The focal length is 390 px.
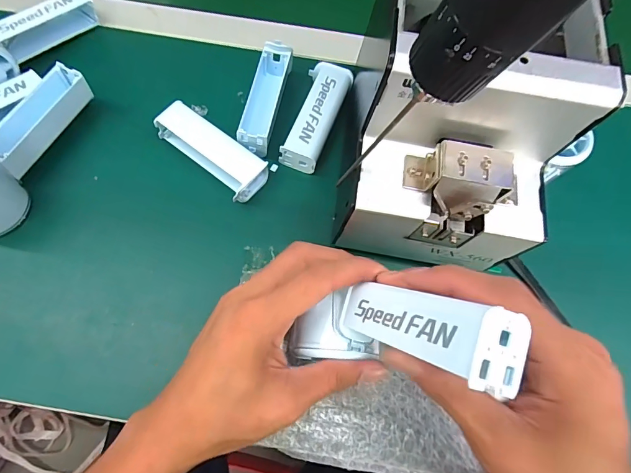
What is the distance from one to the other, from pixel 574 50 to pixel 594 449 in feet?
0.735

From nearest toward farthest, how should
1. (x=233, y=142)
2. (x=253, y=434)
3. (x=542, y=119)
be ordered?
(x=253, y=434) < (x=542, y=119) < (x=233, y=142)

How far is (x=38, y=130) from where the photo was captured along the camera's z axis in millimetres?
290

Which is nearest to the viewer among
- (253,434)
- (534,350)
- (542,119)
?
(534,350)

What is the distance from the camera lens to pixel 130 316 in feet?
0.923

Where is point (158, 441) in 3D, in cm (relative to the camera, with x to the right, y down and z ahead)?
(-8.8, 11.4, 20.9)

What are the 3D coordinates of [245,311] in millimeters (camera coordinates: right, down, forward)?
(-39, 42, 214)

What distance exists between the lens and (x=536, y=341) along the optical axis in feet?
0.595

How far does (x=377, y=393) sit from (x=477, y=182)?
160 millimetres

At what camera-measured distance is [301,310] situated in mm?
218

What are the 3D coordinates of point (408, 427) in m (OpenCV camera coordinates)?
(0.064, 0.132, 0.276)

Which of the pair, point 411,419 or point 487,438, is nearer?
point 487,438

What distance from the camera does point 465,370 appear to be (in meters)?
0.155

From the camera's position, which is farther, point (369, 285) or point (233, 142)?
point (233, 142)

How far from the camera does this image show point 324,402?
0.275m

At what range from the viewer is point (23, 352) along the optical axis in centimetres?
26.2

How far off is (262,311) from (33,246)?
216 millimetres

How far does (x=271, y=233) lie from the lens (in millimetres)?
323

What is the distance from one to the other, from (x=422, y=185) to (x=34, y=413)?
40.71 inches

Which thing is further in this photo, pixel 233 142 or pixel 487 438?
pixel 233 142

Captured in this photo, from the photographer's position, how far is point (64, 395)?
25.5 cm

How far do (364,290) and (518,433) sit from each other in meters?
0.097

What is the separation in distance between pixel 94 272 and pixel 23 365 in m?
0.079
